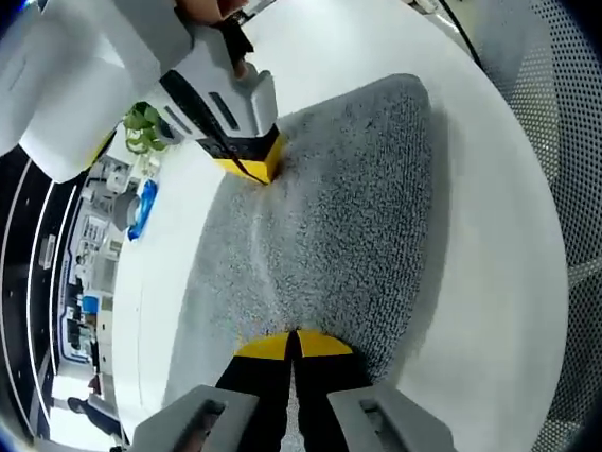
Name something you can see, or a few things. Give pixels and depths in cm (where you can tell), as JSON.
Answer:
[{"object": "grey towel", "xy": [352, 206], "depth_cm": 11.5}, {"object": "white table", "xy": [500, 291]}]

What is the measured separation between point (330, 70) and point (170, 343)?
38.2cm

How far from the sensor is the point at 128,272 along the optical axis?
0.520 meters

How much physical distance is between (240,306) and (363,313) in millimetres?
85

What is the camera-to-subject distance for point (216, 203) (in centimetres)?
20.6

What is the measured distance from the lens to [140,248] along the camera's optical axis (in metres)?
0.464

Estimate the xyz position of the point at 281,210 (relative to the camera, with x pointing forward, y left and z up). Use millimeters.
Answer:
(147, 13, 10)

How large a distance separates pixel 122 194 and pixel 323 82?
1.817 ft

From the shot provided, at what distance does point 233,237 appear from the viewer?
0.563 feet

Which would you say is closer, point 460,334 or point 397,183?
point 460,334

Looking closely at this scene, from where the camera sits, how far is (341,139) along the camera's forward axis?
0.133 meters

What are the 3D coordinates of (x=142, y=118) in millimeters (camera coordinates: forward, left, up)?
(415, 402, 276)

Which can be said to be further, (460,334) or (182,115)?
(182,115)

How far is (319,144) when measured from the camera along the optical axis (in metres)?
0.144

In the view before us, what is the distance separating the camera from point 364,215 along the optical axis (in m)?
0.109

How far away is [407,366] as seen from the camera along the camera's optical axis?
83 mm

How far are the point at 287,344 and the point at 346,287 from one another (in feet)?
0.127

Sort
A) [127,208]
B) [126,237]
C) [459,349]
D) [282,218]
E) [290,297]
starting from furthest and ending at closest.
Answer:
1. [126,237]
2. [127,208]
3. [282,218]
4. [290,297]
5. [459,349]
